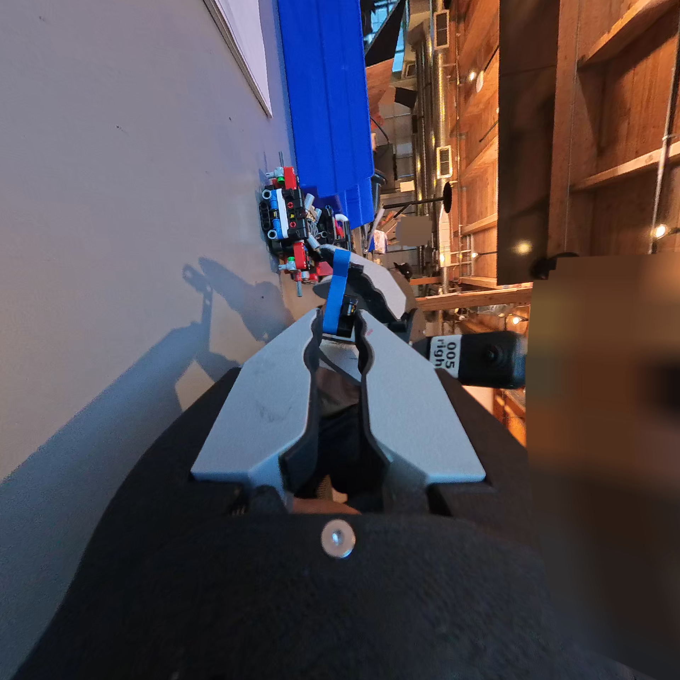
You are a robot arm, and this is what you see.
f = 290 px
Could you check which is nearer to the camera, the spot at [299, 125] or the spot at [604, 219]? the spot at [299, 125]
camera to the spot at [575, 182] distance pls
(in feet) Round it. 11 ft
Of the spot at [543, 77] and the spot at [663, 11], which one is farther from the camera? the spot at [543, 77]
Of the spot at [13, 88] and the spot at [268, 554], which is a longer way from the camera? the spot at [13, 88]
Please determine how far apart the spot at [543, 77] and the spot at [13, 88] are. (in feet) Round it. 16 ft
